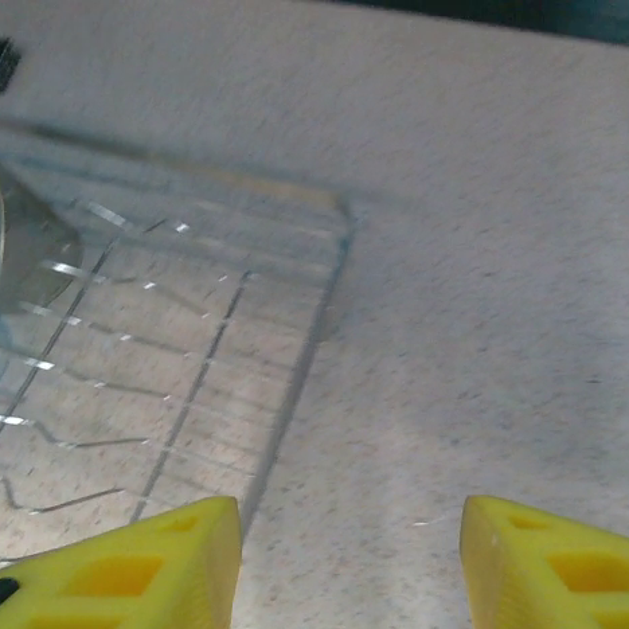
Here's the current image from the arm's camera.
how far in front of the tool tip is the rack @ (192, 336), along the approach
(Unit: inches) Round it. 11 in.
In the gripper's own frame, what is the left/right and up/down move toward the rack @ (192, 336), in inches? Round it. Left 4 in, then down 4 in.
